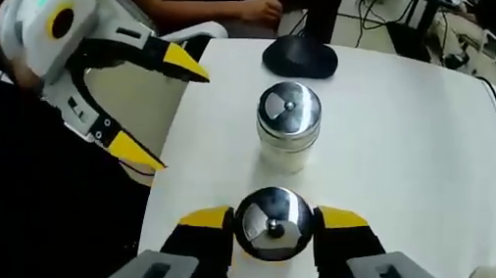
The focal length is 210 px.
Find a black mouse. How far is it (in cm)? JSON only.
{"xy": [293, 57], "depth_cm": 25.8}
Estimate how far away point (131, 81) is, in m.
1.354
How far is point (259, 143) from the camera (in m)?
0.222
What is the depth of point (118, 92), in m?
1.302
